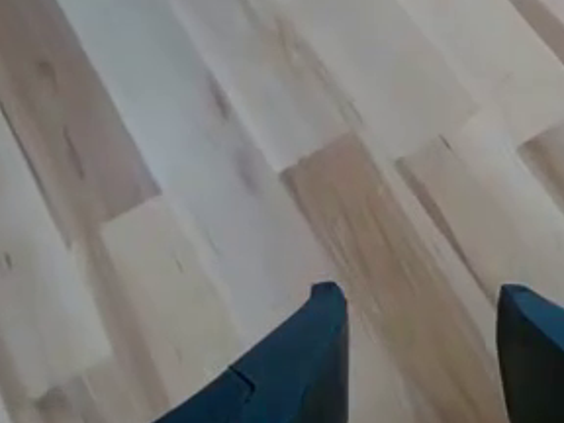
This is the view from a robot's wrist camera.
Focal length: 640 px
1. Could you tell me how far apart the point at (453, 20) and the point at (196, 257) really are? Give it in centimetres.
15.5 cm
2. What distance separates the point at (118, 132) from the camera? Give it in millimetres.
286 mm
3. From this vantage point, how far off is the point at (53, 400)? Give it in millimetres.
251 mm
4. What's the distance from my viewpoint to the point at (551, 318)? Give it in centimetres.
8.6 cm
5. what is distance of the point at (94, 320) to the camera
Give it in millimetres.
259 mm
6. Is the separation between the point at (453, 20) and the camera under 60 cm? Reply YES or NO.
YES
